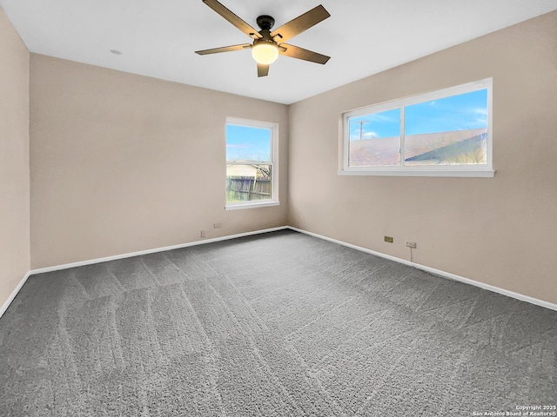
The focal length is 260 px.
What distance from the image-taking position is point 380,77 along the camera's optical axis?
3.66 m

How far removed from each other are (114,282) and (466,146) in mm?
4223

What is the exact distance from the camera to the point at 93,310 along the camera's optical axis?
91.5 inches

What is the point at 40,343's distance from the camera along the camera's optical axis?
6.14 feet

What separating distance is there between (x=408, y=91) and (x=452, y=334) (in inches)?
111

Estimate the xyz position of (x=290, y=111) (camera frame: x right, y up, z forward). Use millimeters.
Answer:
(238, 1967, 5340)

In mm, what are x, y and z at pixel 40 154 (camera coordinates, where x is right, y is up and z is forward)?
(-2814, 643, 3115)

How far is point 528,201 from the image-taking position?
2469 millimetres

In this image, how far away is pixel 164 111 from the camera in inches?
156

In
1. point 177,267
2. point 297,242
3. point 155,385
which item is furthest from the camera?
point 297,242

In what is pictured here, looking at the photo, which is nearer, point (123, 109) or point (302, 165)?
point (123, 109)

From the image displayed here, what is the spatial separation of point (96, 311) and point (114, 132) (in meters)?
2.40

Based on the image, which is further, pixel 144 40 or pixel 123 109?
pixel 123 109

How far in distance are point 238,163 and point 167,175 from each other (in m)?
1.33

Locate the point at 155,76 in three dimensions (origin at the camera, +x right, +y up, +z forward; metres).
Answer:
(-1.78, 1.91, 3.82)

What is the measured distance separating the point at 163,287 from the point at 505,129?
382cm

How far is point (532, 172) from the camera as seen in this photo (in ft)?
7.99

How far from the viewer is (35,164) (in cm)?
310

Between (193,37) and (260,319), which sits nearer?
(260,319)

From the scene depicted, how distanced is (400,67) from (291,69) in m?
1.42

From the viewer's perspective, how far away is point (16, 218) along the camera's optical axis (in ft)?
8.69

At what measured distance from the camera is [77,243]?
3.41 m

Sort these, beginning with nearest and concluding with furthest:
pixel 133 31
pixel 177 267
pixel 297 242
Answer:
pixel 133 31 < pixel 177 267 < pixel 297 242
